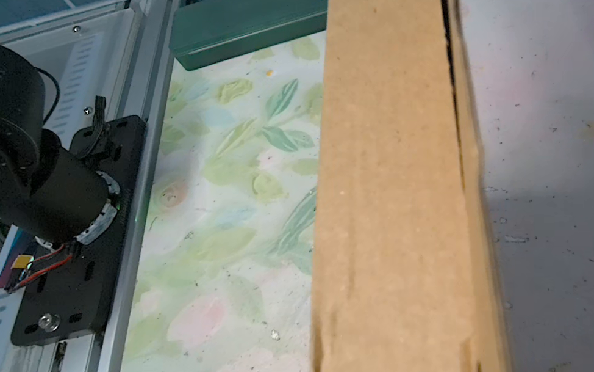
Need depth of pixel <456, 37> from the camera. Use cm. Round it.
11
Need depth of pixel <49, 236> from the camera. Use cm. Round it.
38
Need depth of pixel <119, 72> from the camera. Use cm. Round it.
53
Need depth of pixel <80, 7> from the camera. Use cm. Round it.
63
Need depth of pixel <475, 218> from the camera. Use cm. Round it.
8
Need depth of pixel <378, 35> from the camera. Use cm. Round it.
12
